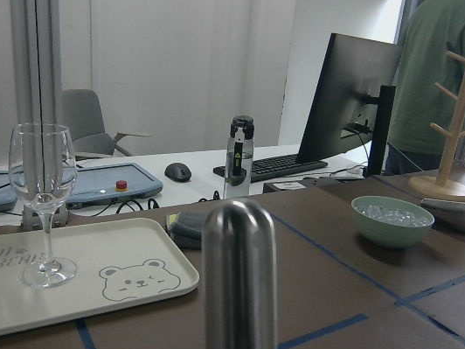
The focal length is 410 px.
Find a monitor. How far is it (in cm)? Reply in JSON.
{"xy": [353, 99], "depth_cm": 110.6}
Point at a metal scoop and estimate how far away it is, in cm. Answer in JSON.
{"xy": [463, 217], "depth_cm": 75.3}
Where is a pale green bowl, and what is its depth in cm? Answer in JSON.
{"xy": [393, 236], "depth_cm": 65.6}
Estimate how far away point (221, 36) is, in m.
2.72
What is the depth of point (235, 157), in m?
1.03
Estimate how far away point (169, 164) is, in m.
1.41
